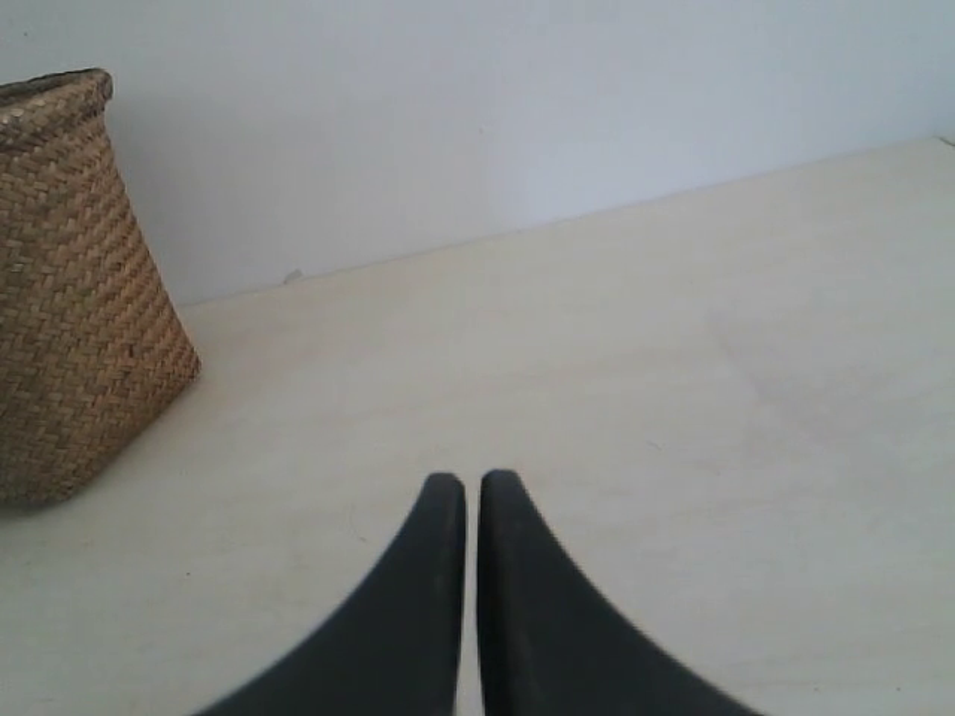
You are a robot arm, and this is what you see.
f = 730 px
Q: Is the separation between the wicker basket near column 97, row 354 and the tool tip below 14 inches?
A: no
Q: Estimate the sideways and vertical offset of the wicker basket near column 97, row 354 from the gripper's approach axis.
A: left 9.6 inches, down 4.5 inches
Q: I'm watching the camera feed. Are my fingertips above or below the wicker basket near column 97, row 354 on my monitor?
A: below
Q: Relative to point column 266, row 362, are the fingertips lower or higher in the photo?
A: lower
